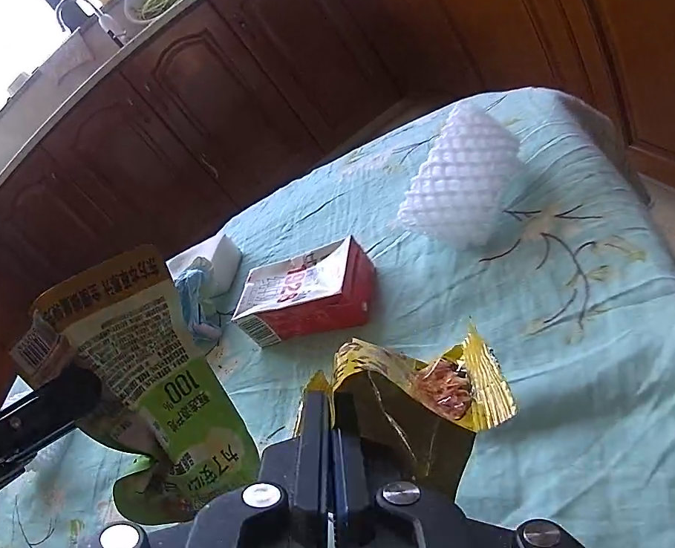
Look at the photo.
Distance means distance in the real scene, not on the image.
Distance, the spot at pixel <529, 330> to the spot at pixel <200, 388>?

15.1 cm

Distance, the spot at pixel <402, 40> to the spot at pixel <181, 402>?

131.9 cm

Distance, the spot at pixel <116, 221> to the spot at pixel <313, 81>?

81.9 cm

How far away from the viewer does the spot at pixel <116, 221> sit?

142.4 cm

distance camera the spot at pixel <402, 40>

123.2 cm

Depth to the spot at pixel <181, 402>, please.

18.1 cm

